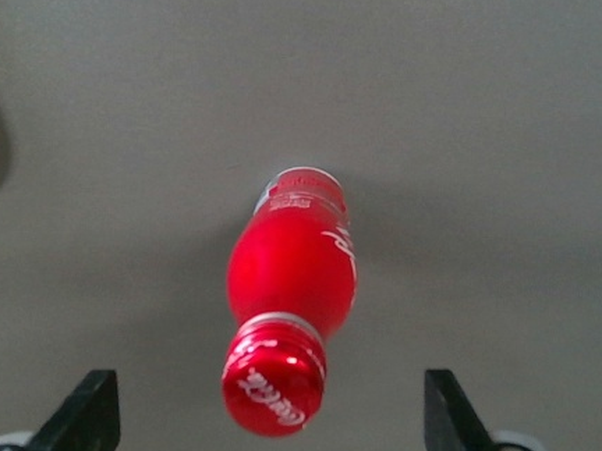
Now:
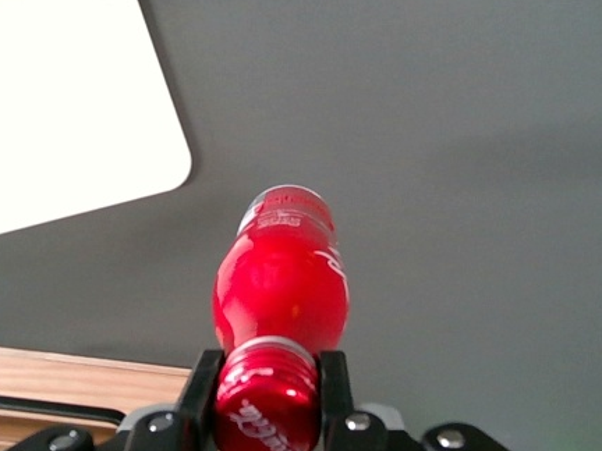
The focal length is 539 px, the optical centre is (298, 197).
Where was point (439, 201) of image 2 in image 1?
[436, 224]
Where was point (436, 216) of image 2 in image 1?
[432, 252]
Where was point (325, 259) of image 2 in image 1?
moved
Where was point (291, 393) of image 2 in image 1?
moved
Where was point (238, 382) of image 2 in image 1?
moved
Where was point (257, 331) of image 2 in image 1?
moved
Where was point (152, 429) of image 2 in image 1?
on the gripper
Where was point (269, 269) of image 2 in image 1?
moved
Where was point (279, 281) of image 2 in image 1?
moved
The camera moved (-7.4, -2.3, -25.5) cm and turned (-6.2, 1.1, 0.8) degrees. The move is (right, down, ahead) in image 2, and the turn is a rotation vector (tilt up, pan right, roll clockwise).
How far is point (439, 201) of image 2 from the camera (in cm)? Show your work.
In image 1: (436, 224)
Lens distortion: small
Corrected for the turn = (436, 224) rotated by (6.2, -1.1, -0.8) degrees = (425, 164)
Shift in y = 164 - 201 = -37 px
Pixels from centre = 164 - 197 = -33 px
Depth = (focal length × move down - pixels from centre × move ahead) / shift = (539 × (-2.3) - (-33) × (-25.5)) / (-37) = (-1239.7 - 841.5) / (-37) = -2081.2 / (-37) = 56.2 cm
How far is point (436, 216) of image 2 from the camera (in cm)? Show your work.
In image 1: (432, 252)
Lens distortion: small
Corrected for the turn = (432, 252) rotated by (6.2, -1.1, -0.8) degrees = (421, 192)
Shift in y = 192 - 216 = -24 px
Pixels from centre = 192 - 197 = -5 px
Depth = (focal length × move down - pixels from centre × move ahead) / shift = (539 × (-2.3) - (-5) × (-25.5)) / (-24) = (-1239.7 - 127.5) / (-24) = -1367.2 / (-24) = 57.0 cm
